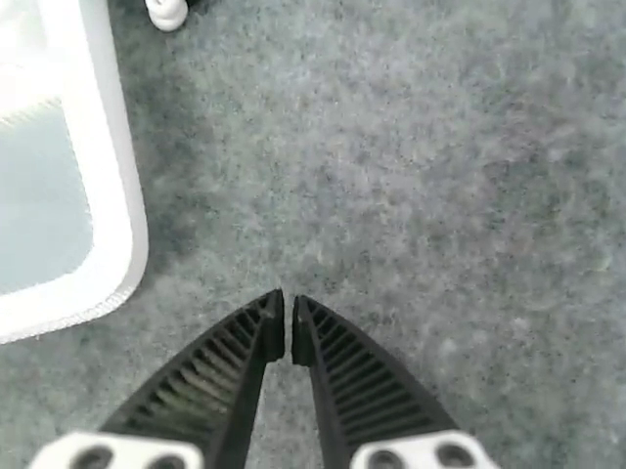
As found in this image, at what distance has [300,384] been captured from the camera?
0.472 feet

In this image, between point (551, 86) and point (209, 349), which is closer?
point (209, 349)

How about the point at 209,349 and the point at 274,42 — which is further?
the point at 274,42

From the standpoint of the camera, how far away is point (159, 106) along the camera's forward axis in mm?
157

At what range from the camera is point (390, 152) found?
6.03 inches

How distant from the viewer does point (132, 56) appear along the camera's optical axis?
159 mm

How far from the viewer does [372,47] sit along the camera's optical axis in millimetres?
157

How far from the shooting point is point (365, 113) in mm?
155

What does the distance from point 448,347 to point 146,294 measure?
0.337ft

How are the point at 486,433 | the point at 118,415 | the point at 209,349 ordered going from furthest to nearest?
the point at 486,433
the point at 209,349
the point at 118,415

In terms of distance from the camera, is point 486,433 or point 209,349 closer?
point 209,349

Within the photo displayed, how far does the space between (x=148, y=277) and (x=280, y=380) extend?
0.057 m

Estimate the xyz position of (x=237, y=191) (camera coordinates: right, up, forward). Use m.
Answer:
(-0.030, 0.015, 0.153)

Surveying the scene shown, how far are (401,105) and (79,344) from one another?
0.137 m

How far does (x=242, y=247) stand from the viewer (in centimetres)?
15.1

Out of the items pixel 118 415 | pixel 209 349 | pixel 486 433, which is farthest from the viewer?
pixel 486 433

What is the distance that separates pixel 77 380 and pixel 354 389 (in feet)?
0.338

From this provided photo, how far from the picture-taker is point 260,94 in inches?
6.17

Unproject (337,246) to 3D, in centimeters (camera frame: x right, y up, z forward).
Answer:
(0.5, -0.4, 15.0)

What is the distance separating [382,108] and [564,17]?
7.3cm

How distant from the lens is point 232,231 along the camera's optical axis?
152mm

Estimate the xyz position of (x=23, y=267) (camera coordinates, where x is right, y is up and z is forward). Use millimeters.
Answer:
(-101, -11, 149)

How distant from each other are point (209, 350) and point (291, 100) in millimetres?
91
